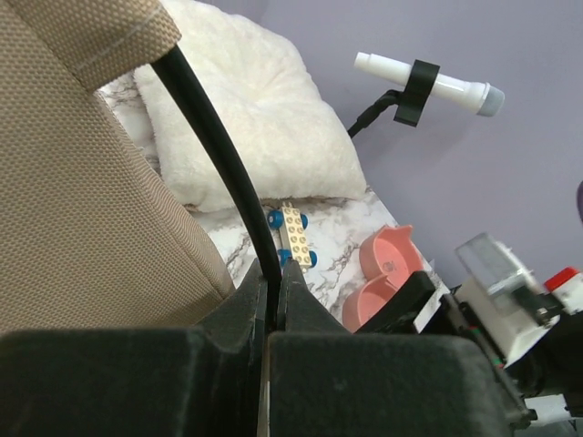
**So, the tan sleeve seen at column 102, row 38 or the white fluffy pillow seen at column 294, row 146, which would you say is closer to the gripper's fingertips?**
tan sleeve

**To get the white fluffy pillow seen at column 294, row 146 over to the black pole seen at column 173, row 68, would it have to move closer to the camera or farther from the camera?**
closer

**In this image, should the gripper shift left or right to narrow the gap between itself and the black pole seen at column 173, row 68?**
left

